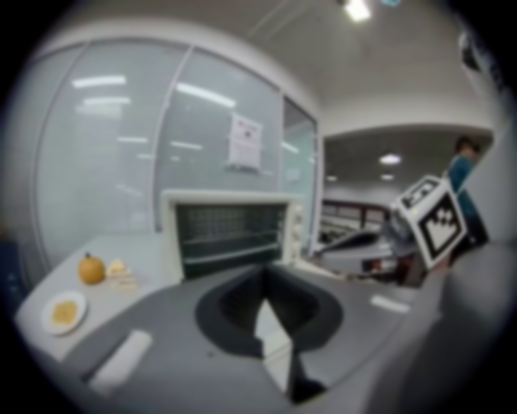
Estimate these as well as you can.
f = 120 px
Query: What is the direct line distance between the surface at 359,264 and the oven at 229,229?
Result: About 50 cm
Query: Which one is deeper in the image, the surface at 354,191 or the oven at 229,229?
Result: The surface at 354,191
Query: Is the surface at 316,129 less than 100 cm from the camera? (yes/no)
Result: No
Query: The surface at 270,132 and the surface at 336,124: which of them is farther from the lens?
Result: The surface at 336,124
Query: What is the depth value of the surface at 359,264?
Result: About 11 cm
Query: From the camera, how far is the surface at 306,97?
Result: About 143 cm
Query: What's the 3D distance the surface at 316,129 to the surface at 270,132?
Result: About 113 cm
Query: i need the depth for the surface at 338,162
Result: About 450 cm
